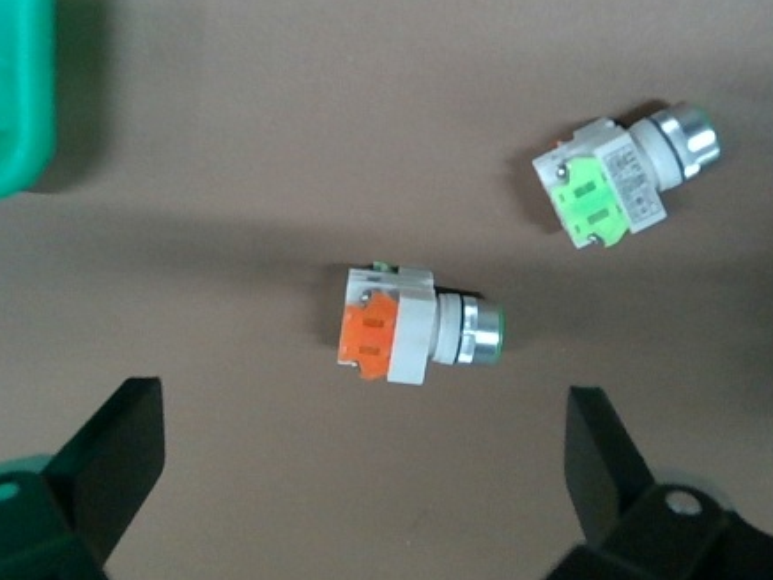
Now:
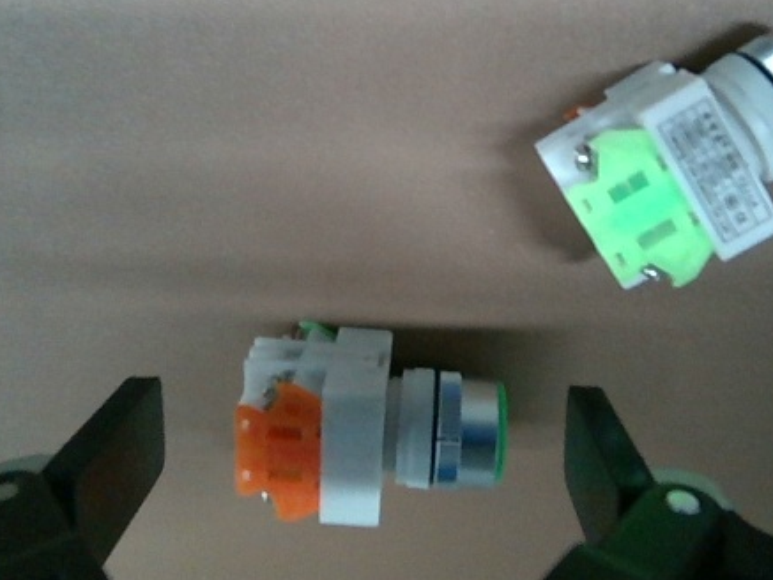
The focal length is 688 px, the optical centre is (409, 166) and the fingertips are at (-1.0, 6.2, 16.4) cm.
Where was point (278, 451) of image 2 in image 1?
[368, 335]
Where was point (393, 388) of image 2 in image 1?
[435, 303]
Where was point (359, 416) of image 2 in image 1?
[420, 315]
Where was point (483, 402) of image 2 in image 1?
[490, 314]
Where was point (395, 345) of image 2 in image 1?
[434, 278]
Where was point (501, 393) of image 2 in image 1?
[501, 310]
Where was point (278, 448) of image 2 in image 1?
[368, 332]
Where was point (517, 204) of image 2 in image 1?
[515, 195]
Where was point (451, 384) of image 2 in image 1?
[470, 303]
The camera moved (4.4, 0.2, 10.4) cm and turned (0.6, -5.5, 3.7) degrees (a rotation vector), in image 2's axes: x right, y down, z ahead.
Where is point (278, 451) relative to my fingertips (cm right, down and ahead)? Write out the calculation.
In image 1: (368, 335)
Lens distortion: small
Corrected for the turn = (368, 335) rotated by (-0.6, 5.5, -3.7) degrees = (445, 343)
Shift in x = 445 − 278 = 167 px
Pixels from centre = 445 − 409 = 36 px
Depth = (focal length × move right − pixels from centre × move ahead) / shift = (688 × 4.4 − 36 × 10.4) / 167 = (3027.2 − 374.4) / 167 = 2652.8 / 167 = 15.9 cm
Right of the camera = (x − centre x) × depth / focal length = (278 − 409) × 15.9 / 688 = -3.0 cm
Down from the camera = (y − centre y) × depth / focal length = (451 − 166) × 15.9 / 688 = 6.6 cm
From the fingertips = (right, down, depth) − fingertips = (-3.0, 6.6, 15.9) − (-1.0, 6.2, 16.4) = (-2.0, 0.4, -0.5) cm
Would closing now pinch that exact spot? maybe
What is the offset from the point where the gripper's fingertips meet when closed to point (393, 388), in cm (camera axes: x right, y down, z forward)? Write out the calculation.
In image 1: (435, 303)
Lens distortion: small
Corrected for the turn = (435, 303) rotated by (-0.6, 5.5, -3.7) degrees = (511, 308)
Shift in x = 511 − 393 = 118 px
Pixels from centre = 511 − 409 = 102 px
Depth = (focal length × move right − pixels from centre × move ahead) / shift = (688 × 4.4 − 102 × 10.4) / 118 = (3027.2 − 1060.8) / 118 = 1966.4 / 118 = 16.7 cm
Right of the camera = (x − centre x) × depth / focal length = (393 − 409) × 16.7 / 688 = -0.4 cm
Down from the camera = (y − centre y) × depth / focal length = (388 − 166) × 16.7 / 688 = 5.4 cm
From the fingertips = (right, down, depth) − fingertips = (-0.4, 5.4, 16.7) − (-1.0, 6.2, 16.4) = (0.6, -0.8, 0.3) cm
Would closing now pinch that exact spot? yes
